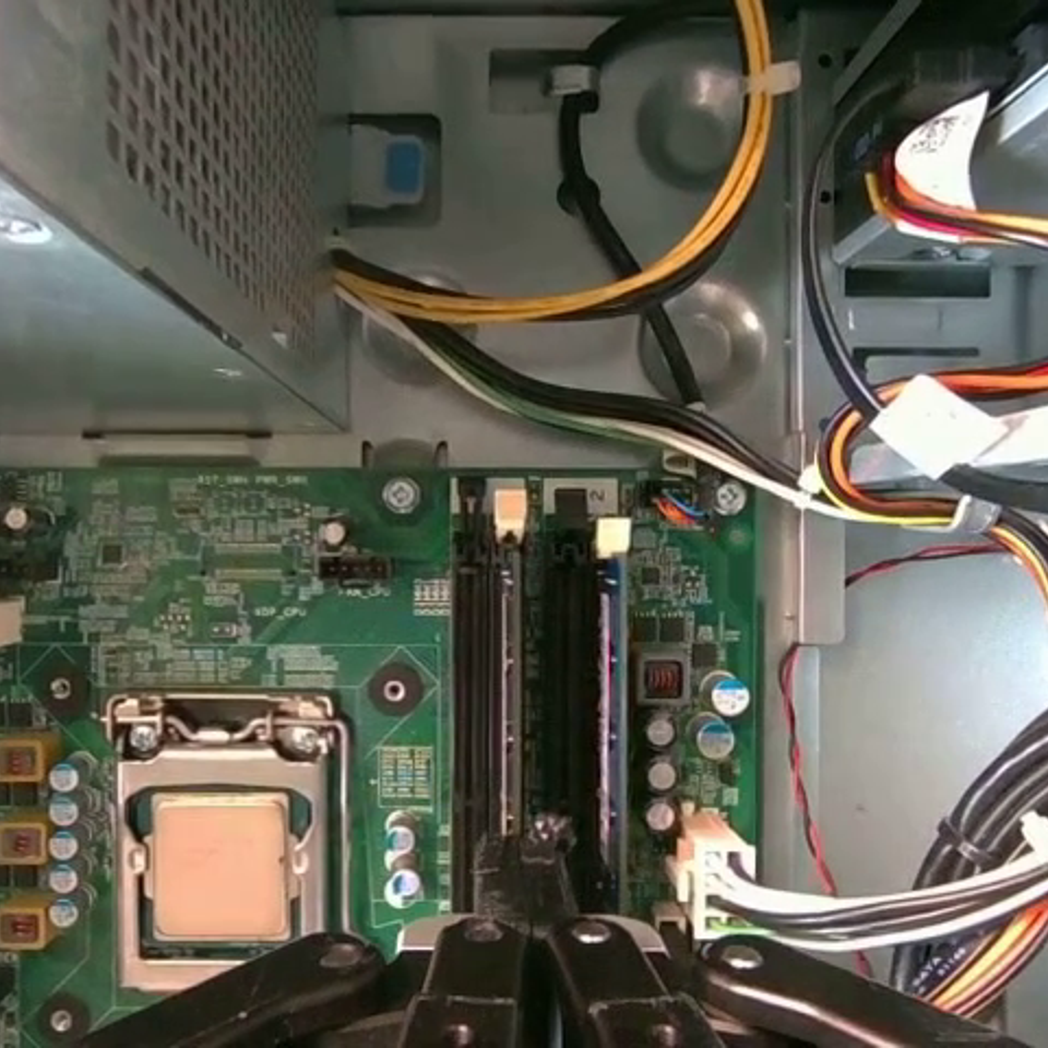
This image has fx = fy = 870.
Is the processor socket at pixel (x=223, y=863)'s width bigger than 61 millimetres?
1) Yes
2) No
2

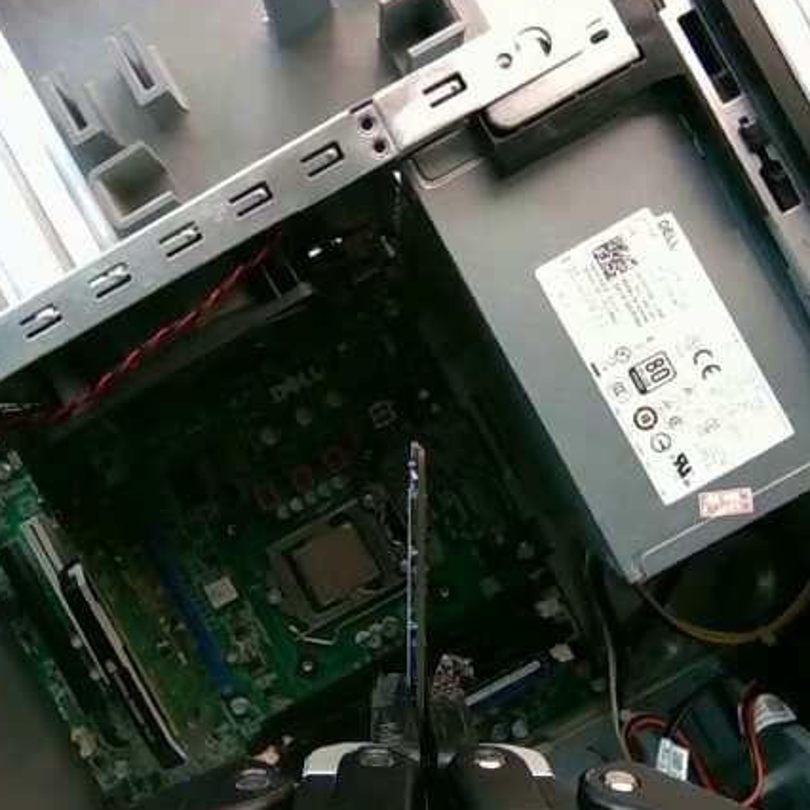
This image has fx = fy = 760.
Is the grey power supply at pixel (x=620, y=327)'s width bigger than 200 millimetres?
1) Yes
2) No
2

